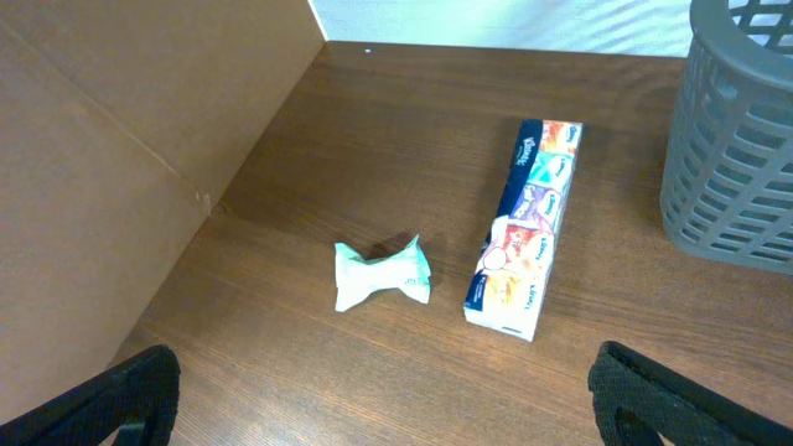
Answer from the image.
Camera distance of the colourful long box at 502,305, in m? Roughly 0.405 m.
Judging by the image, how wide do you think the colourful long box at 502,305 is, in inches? Best guess: 2.6 in.
